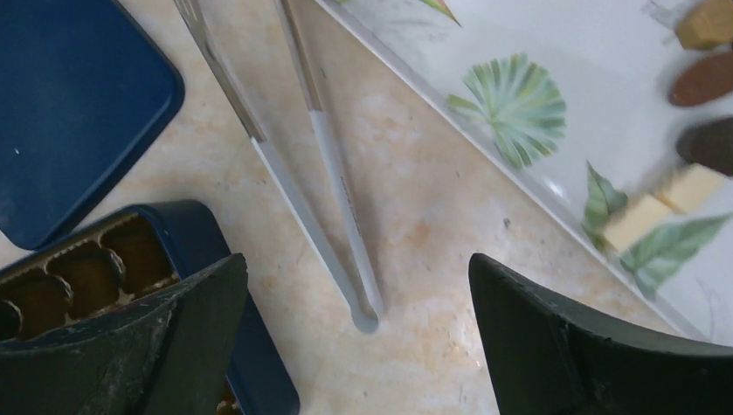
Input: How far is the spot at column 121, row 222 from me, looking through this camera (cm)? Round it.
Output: 22
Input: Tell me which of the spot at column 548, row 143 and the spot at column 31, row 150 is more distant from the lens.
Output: spot at column 31, row 150
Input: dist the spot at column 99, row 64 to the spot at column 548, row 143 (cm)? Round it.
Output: 31
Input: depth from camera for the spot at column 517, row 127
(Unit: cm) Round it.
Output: 23
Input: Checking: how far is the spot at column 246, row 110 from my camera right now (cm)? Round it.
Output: 26
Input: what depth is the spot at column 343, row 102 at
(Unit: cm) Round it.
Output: 25
